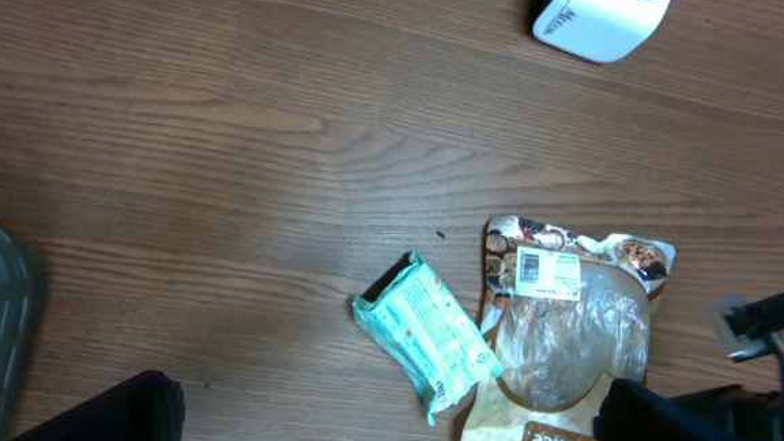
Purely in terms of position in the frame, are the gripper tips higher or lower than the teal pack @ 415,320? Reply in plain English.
In the frame, the gripper tips appear lower than the teal pack @ 415,320.
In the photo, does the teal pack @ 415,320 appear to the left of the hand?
No
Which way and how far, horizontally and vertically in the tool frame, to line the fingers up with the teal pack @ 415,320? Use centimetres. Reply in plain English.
To center the teal pack @ 415,320 on the tool axis, the gripper moves 2.0 centimeters to the right and 13.0 centimeters down.
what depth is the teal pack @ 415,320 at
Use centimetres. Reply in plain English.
From the viewpoint of this photo, the teal pack @ 415,320 is 33.8 centimeters away.
